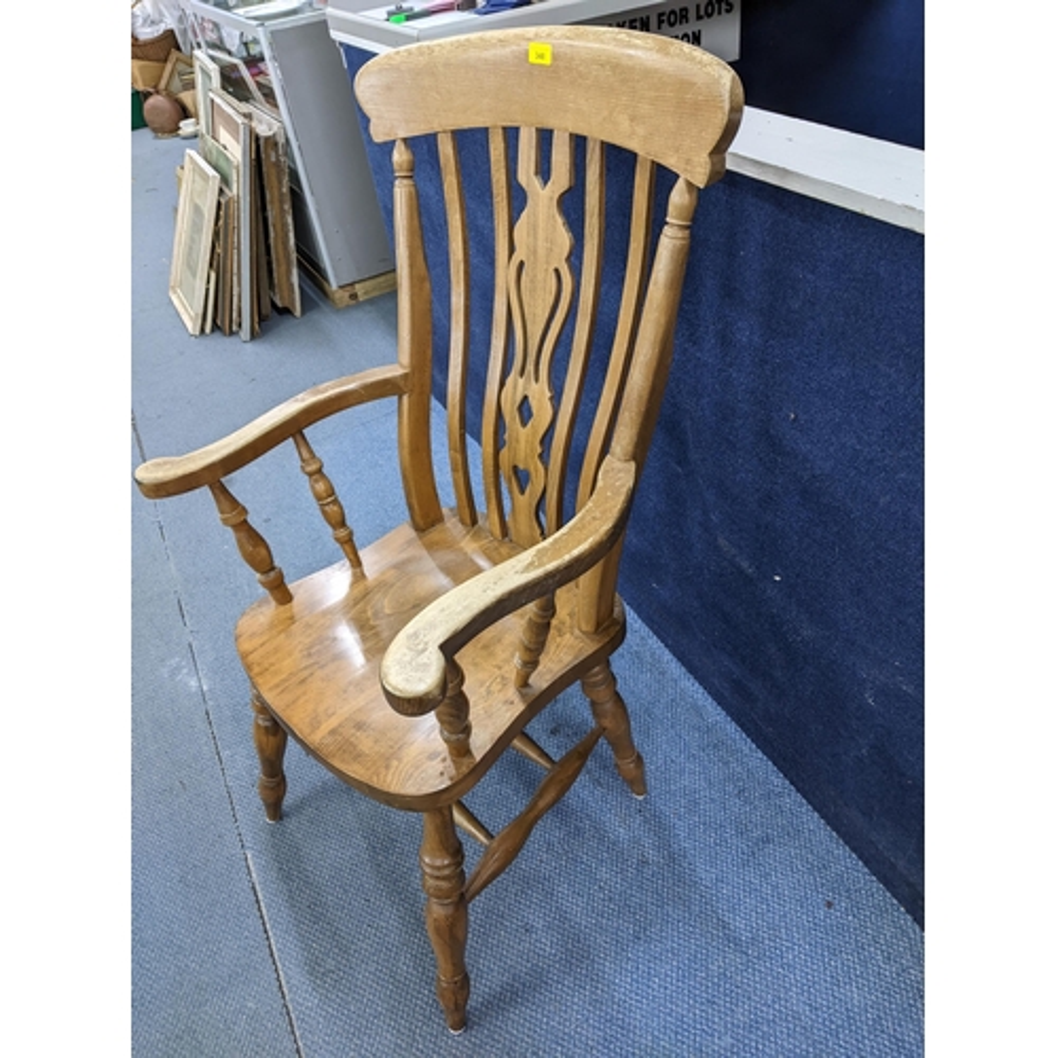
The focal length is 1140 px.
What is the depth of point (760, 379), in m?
1.47
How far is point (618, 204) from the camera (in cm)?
155.2
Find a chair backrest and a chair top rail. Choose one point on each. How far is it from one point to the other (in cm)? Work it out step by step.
Chair backrest: at (542, 254), depth ≈ 142.9 cm
Chair top rail: at (563, 89), depth ≈ 130.4 cm
Gap across the image ≈ 16.0 cm
Depth gap = 142.9 - 130.4 = 12.5 cm
Total distance = √(gap across the image² + depth gap²) = √(16.0² + 12.5²) = 20.3 cm
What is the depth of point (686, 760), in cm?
192.4
